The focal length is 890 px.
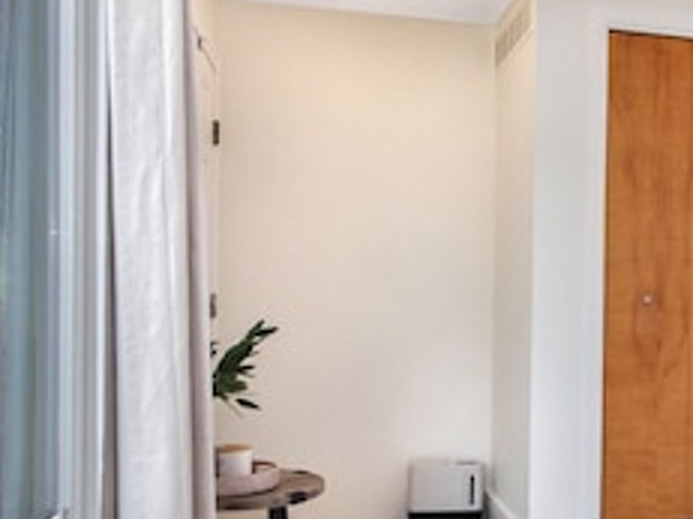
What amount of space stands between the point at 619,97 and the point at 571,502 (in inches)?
64.4

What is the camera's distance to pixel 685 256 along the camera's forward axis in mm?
3438

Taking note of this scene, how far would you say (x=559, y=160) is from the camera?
345cm

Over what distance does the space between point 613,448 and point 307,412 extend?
1482 millimetres

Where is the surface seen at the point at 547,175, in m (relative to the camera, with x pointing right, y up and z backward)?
(0.80, 0.33, -3.46)

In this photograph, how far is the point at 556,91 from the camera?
3.46m

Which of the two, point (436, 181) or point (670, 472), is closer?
point (670, 472)

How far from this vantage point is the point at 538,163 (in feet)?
11.3

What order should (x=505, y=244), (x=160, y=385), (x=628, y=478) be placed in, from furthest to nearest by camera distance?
(x=505, y=244), (x=628, y=478), (x=160, y=385)

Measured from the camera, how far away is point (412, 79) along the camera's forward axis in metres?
4.30

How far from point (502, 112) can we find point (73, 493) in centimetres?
269

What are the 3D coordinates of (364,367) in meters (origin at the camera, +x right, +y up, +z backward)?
(0.11, -0.51, -4.26)

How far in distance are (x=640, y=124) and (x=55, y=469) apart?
8.07ft

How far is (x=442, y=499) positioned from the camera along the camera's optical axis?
159 inches

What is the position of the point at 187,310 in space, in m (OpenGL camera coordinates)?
(-0.33, -0.12, -2.09)

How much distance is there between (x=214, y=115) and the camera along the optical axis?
4107 millimetres

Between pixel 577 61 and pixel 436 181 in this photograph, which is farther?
pixel 436 181

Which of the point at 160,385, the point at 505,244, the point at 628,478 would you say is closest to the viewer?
the point at 160,385

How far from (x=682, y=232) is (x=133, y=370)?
7.66ft

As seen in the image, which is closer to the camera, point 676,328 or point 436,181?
point 676,328

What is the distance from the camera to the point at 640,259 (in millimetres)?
3434

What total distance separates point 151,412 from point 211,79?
224 centimetres

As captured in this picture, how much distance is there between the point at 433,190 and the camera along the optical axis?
429 centimetres
